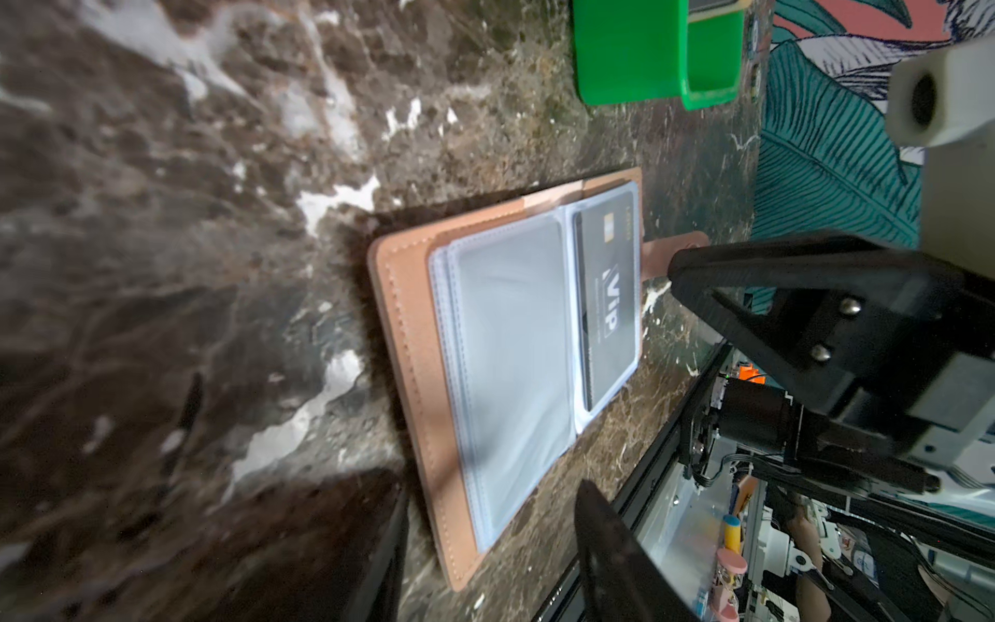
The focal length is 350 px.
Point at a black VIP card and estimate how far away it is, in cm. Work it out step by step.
Pixel: (602, 225)
Edges: (603, 202), (612, 384)
Size in pixels = √((612 − 603)² + (384 − 202)²) = 182 px
True size ≈ 8.4 cm
Distance from the camera = focal length × true size / size in pixels = 350 × 8.4 / 182 = 16.2 cm
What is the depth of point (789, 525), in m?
1.04
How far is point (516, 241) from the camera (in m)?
0.11
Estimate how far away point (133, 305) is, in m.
0.06
